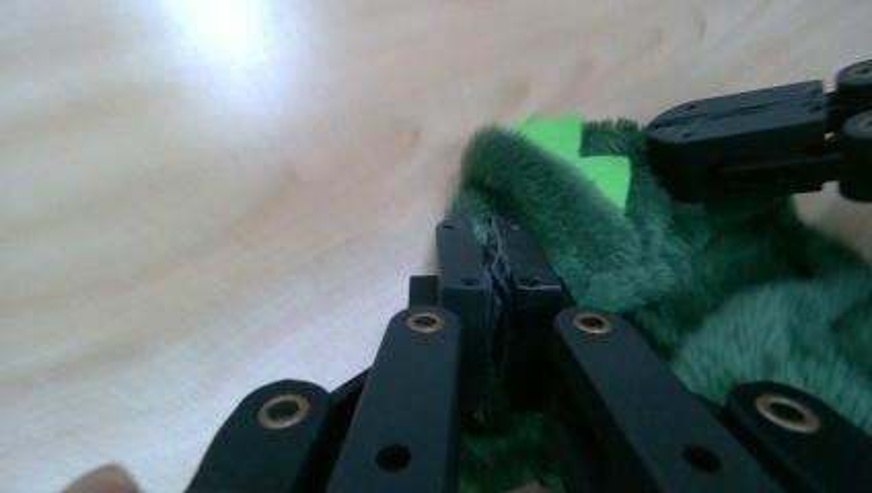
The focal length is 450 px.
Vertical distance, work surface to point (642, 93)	0 mm.
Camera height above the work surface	111 mm.
